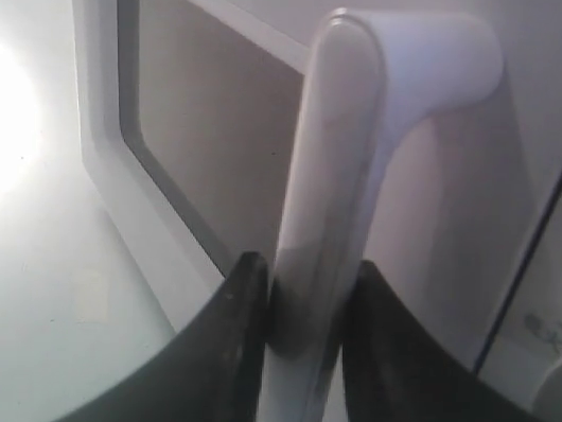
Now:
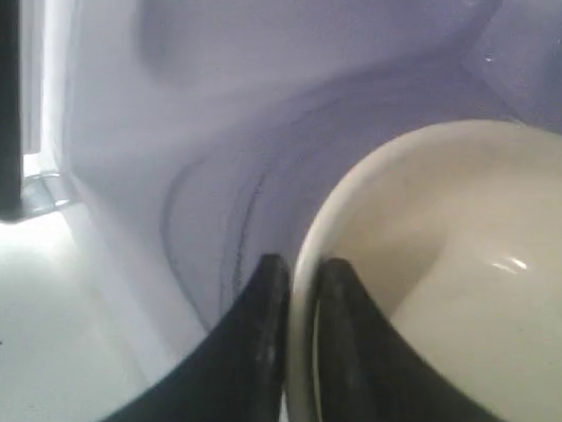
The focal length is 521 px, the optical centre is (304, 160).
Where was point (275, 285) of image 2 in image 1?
on the gripper
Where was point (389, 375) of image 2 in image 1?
on the gripper
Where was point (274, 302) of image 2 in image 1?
on the gripper
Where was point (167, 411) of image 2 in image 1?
on the gripper
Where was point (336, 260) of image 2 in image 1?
on the gripper
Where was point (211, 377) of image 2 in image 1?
on the gripper
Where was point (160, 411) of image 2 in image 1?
on the gripper
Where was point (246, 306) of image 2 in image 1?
on the gripper
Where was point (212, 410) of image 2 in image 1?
on the gripper
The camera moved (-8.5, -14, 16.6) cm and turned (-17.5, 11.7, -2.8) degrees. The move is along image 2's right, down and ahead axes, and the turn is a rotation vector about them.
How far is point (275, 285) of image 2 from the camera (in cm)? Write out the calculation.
Same point in image 1: it moves with the camera, so can't triangulate
Depth by eye ≈ 10.1 cm
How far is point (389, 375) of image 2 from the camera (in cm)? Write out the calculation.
Same point in image 1: it moves with the camera, so can't triangulate
Depth by eye ≈ 7.2 cm
